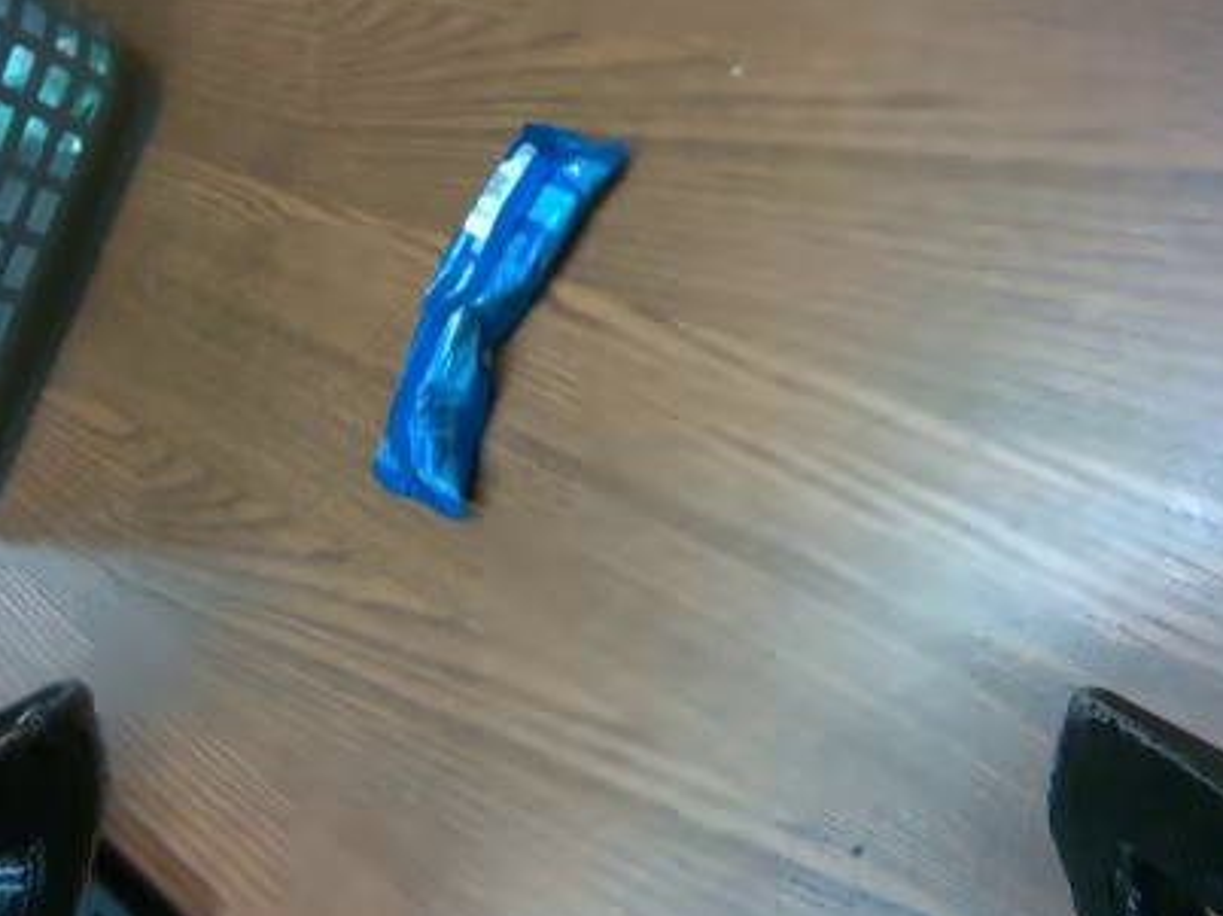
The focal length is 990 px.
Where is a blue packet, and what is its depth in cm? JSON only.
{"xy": [491, 311], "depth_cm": 44.9}
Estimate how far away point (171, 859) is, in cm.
51.2
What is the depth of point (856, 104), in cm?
41.3
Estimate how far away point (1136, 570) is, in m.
0.333
